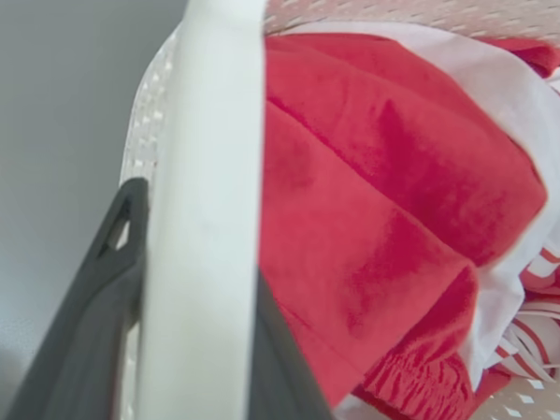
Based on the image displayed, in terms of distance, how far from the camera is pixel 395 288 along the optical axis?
0.142 metres

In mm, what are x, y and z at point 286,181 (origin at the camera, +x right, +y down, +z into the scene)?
(2, -8, 136)

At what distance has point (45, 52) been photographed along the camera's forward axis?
186mm

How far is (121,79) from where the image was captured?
20.4 cm

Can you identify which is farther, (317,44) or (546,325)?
(546,325)

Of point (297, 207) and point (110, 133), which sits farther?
point (110, 133)

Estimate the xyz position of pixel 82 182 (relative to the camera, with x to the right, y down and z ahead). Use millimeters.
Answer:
(-93, -12, 206)

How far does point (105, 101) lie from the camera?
20.2cm

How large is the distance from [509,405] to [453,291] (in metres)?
0.137

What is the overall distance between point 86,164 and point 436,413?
0.170 metres

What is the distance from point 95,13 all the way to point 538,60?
0.191 meters

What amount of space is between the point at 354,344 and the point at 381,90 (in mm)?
76

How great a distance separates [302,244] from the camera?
0.136 m

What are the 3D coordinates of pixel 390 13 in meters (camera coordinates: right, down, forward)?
(0.041, -0.074, 0.183)

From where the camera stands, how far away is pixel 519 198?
0.173 meters

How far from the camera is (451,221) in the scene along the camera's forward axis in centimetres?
17.5

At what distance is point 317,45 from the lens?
6.65 inches

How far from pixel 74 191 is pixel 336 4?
0.455 ft

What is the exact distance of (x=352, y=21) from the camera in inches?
7.20

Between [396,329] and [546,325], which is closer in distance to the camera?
[396,329]

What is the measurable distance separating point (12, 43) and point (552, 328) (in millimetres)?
282
